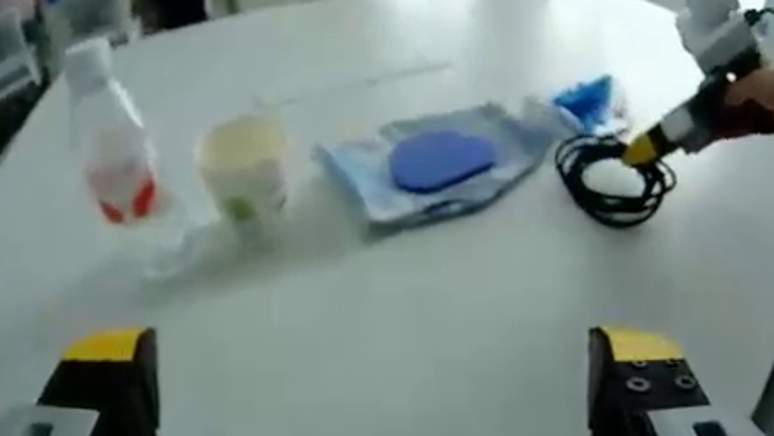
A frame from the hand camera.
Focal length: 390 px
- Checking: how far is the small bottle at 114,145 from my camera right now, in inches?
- Its depth is about 7.4 in.
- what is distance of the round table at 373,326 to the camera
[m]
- It's about 0.223 m away.
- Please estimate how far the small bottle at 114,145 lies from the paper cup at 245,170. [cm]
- About 8.3 cm, straight-line.
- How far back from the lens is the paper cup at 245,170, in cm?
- The camera is 22.9 cm from the paper cup at 245,170.
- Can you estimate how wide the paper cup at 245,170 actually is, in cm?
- Around 5.4 cm, I'd say.
